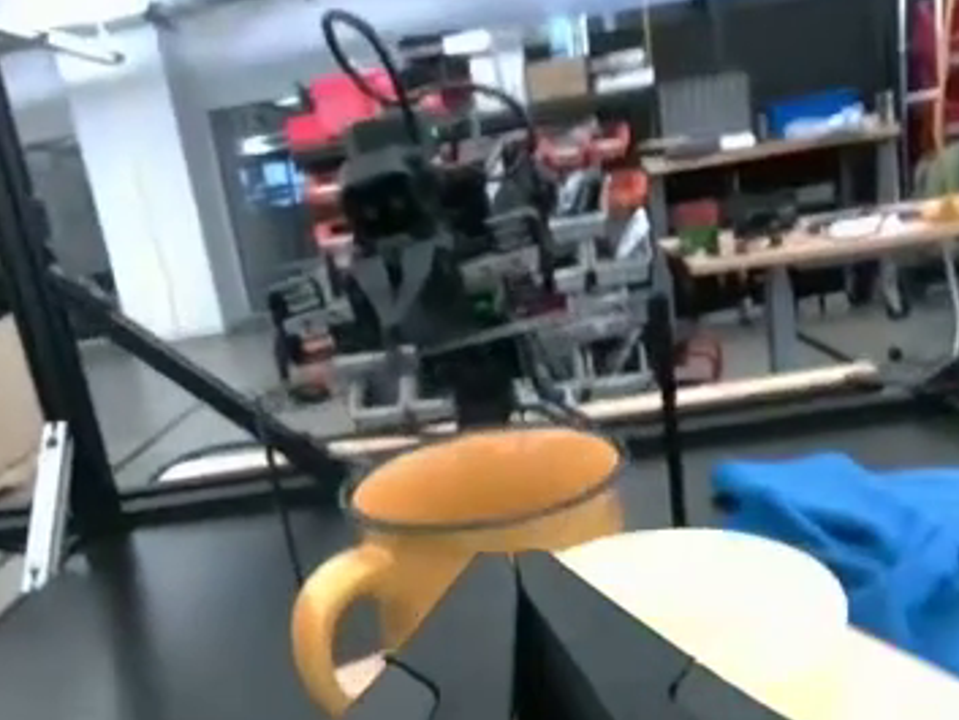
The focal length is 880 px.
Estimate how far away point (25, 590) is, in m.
0.66
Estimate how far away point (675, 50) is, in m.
3.53
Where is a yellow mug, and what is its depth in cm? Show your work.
Position in the image: (501, 490)
Edge pixels: (290, 635), (595, 435)
Size in pixels = √((595 - 290)² + (635 - 435)²) = 365 px
Actual size ≈ 13.8 cm
Depth = focal length · actual size / size in pixels = 880 · 13.8 / 365 = 33.3 cm
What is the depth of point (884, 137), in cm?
343.8
